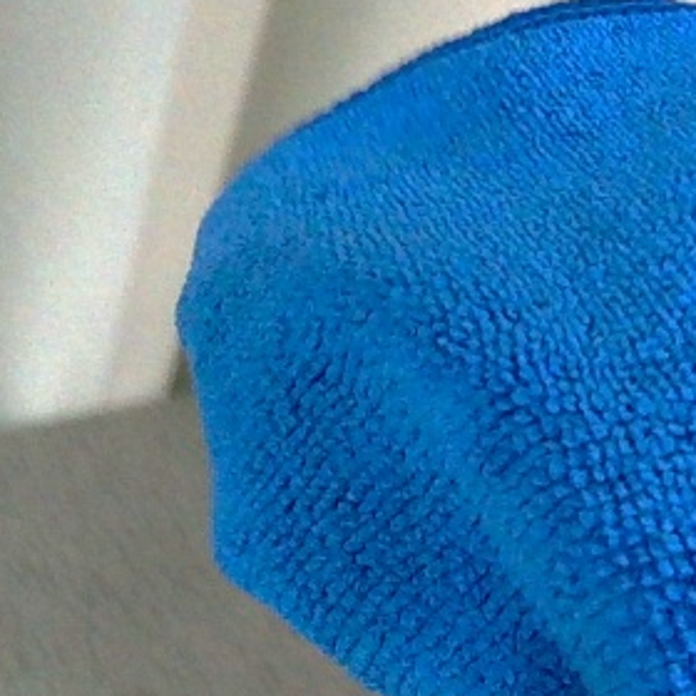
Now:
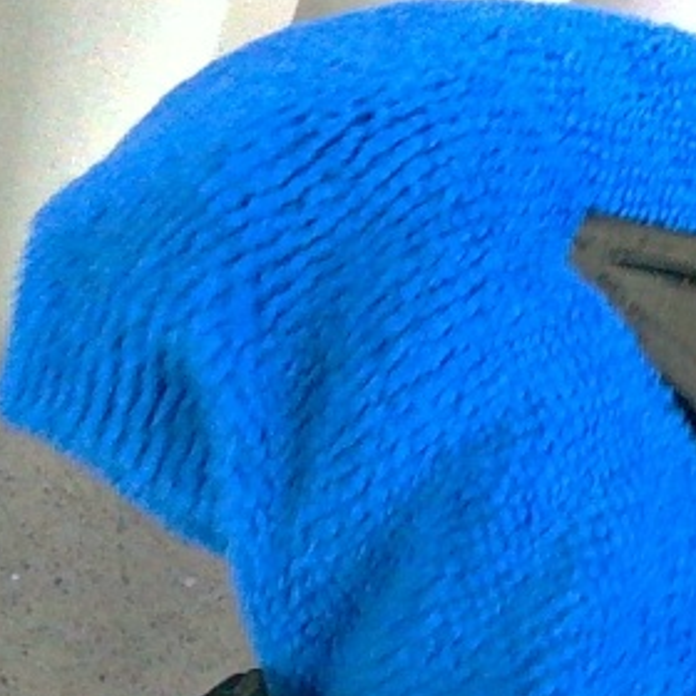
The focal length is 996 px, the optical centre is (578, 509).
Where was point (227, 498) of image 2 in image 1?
moved
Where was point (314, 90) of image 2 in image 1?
moved
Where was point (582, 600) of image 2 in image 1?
moved
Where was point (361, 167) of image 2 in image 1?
moved
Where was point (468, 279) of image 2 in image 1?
moved
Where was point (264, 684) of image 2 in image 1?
on the gripper
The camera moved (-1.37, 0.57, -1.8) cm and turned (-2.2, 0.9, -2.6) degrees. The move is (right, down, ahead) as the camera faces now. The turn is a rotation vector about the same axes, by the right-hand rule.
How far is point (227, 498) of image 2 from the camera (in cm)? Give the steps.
Same point in image 1: it moved, so can't triangulate
Estimated depth ~ 9.6 cm
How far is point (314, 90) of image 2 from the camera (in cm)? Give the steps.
Same point in image 1: it moved, so can't triangulate
Estimated depth ~ 9.6 cm
